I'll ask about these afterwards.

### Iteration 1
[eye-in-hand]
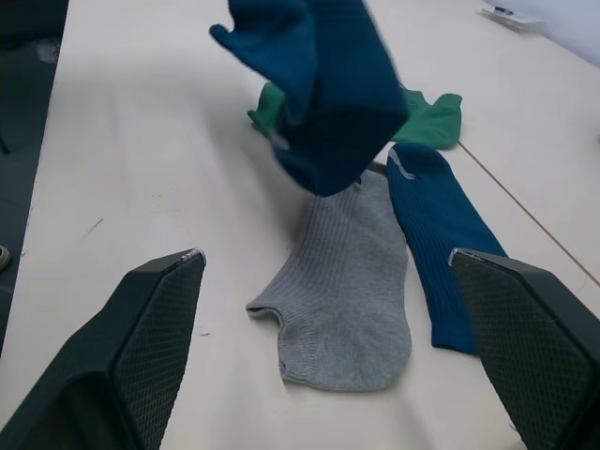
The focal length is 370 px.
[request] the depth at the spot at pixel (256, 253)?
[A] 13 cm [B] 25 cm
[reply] B
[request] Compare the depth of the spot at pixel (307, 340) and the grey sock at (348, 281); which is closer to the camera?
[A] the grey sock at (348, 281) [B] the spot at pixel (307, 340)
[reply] B

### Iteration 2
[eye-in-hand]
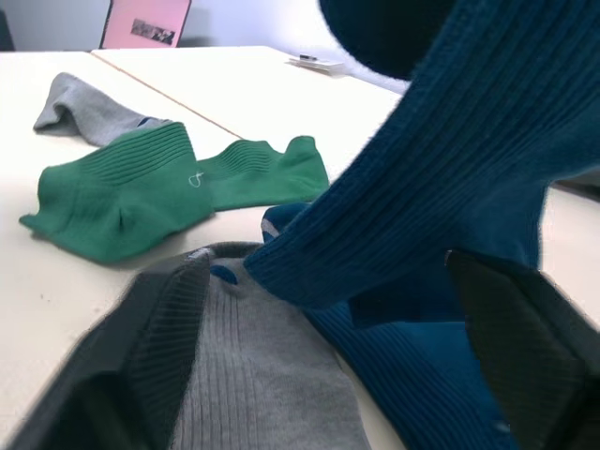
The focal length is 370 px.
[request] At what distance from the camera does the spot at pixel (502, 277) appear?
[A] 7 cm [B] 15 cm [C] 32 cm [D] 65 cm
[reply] A
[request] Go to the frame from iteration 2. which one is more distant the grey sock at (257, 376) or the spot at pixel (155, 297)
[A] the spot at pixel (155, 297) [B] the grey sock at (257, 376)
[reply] B
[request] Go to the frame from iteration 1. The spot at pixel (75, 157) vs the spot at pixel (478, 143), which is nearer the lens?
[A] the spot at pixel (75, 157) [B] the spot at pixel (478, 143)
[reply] A
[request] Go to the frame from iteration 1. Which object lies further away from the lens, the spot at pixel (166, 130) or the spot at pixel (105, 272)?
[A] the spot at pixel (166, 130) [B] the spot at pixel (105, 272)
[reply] A
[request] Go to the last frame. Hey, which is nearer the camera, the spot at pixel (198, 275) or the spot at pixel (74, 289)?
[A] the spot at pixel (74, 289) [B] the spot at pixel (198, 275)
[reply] B
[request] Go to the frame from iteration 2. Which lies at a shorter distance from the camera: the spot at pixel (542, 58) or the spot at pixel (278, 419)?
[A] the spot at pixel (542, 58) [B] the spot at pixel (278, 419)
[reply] A
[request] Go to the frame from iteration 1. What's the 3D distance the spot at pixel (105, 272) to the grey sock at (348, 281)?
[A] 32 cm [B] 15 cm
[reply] B
